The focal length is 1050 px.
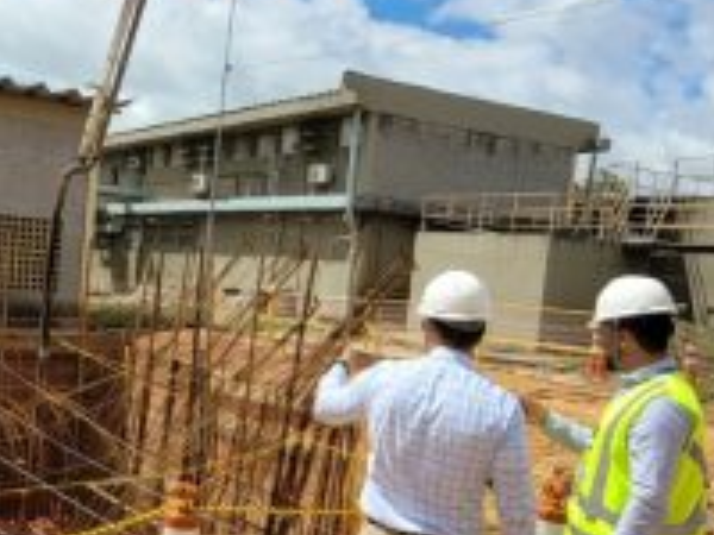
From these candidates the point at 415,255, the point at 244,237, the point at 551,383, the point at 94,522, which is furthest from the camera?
the point at 244,237

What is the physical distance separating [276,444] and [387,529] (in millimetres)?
7348

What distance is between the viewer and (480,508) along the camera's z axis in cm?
332

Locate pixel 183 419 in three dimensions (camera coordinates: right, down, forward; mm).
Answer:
(-2195, 1900, 12951)

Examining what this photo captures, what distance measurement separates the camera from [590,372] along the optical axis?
1818 centimetres

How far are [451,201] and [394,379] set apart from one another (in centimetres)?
2655

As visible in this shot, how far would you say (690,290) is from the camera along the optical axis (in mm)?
24574

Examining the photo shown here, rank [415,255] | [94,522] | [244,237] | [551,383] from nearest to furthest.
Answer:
[94,522] → [551,383] → [415,255] → [244,237]

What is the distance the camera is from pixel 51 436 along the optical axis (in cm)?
1366

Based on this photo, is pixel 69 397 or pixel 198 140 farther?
pixel 198 140

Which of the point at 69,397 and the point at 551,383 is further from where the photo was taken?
the point at 551,383

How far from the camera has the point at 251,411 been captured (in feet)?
39.6

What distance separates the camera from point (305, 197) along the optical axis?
31450mm

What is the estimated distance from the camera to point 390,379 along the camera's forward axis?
11.2 ft

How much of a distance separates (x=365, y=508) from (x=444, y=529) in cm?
24

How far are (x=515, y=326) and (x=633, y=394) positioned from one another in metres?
20.1

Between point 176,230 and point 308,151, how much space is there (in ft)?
22.1

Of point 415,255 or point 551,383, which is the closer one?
point 551,383

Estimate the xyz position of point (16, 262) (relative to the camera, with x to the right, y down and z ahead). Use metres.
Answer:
(-5.39, -0.11, 15.88)

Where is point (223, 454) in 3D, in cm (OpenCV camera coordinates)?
(-155, 212, 1177)

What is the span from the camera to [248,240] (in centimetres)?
3307

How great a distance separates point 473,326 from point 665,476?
715 mm

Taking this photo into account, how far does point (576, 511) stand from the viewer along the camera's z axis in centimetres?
378
